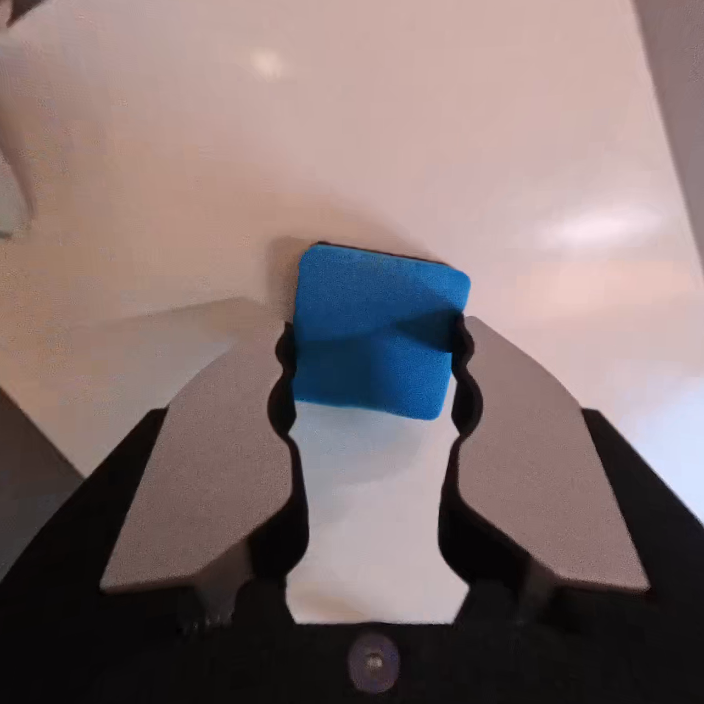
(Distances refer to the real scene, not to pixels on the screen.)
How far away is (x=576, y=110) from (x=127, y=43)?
13.2 centimetres

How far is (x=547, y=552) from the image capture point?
0.06m

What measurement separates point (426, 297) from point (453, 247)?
0.03 metres

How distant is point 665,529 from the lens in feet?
0.21

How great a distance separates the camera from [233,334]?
15.5cm

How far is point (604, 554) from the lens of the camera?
0.06 m

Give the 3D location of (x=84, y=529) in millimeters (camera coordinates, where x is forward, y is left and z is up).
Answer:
(70, 41, -27)

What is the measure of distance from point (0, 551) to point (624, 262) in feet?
0.86

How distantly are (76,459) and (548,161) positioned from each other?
196mm

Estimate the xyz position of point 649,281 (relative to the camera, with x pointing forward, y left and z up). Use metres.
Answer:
(0.150, -0.105, 0.025)

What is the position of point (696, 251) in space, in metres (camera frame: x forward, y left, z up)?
(0.146, -0.119, 0.035)

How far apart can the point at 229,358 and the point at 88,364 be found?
0.08 meters

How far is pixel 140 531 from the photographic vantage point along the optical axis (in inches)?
2.74

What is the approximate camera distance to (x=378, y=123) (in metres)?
0.13

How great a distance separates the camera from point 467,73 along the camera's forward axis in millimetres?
129

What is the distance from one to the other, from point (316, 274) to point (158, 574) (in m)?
0.09

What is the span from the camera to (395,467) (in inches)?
6.81

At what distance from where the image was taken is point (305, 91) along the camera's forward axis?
0.430 feet
